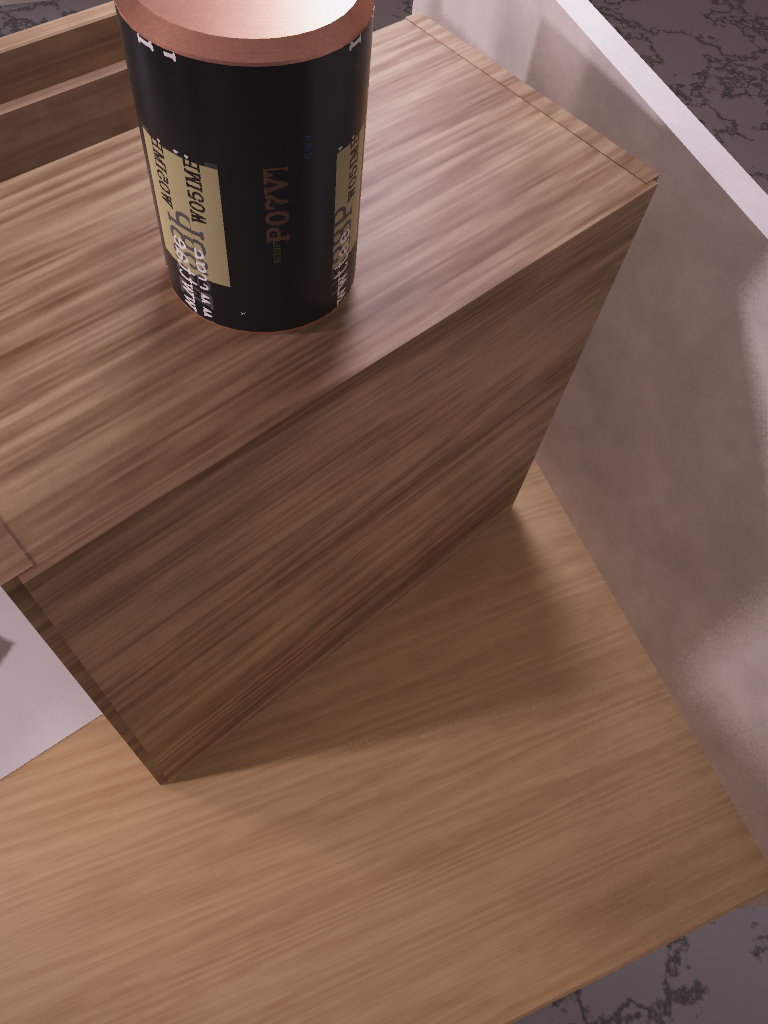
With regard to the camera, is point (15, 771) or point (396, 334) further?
point (15, 771)

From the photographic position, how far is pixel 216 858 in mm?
481

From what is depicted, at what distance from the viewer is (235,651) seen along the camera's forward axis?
411 millimetres

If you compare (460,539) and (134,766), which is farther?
(460,539)

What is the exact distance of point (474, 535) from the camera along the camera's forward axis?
23.74 inches

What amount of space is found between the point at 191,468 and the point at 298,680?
30.7 cm

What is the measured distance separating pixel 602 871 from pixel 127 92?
556 millimetres

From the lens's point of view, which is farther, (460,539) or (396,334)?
(460,539)

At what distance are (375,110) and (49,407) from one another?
0.220 metres

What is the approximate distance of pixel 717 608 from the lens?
483 mm

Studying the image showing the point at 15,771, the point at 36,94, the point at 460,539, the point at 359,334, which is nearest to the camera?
the point at 359,334

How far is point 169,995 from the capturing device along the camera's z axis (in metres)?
0.444

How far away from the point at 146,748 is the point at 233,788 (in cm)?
10.2

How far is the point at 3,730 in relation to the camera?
1.665 feet

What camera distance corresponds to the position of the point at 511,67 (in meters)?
0.525

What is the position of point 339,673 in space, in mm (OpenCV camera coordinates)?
(-31, 114, 548)

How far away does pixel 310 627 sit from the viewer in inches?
18.66

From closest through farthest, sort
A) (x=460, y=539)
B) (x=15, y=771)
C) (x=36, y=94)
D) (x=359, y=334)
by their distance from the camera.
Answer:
(x=359, y=334) → (x=36, y=94) → (x=15, y=771) → (x=460, y=539)

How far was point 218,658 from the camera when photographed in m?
0.401

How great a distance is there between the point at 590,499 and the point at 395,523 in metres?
0.207

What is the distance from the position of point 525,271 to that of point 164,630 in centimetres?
21.8

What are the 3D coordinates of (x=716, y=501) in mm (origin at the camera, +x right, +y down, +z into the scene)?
(195, -6, 455)

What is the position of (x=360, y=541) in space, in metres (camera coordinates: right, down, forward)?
(-0.013, 0.016, 0.427)
